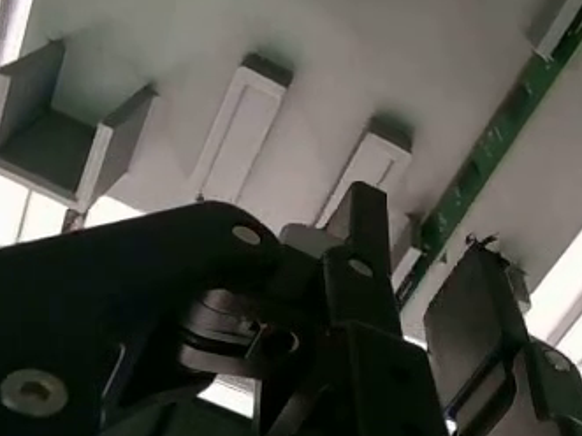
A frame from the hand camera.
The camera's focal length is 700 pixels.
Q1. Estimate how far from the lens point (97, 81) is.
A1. Approximately 25.8 cm.

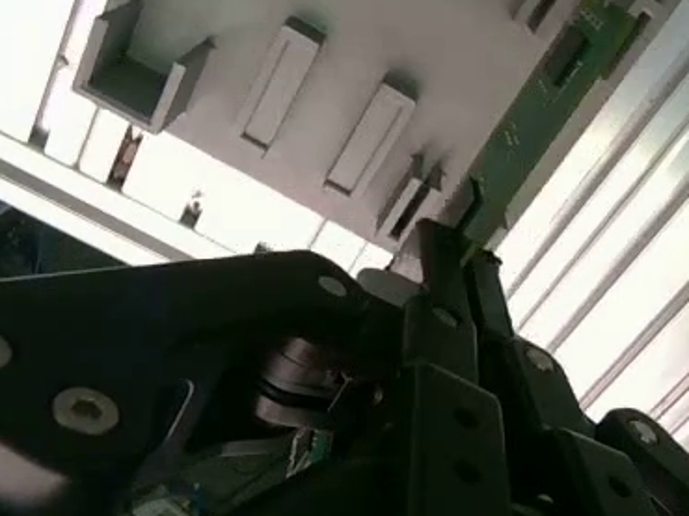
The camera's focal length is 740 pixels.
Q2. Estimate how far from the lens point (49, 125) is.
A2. Approximately 36.9 cm.

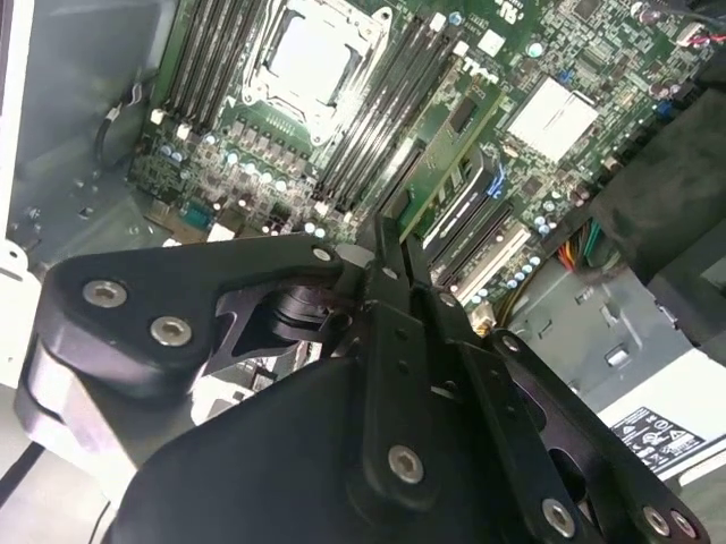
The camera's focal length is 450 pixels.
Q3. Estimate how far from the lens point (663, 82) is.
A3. Approximately 28.8 cm.

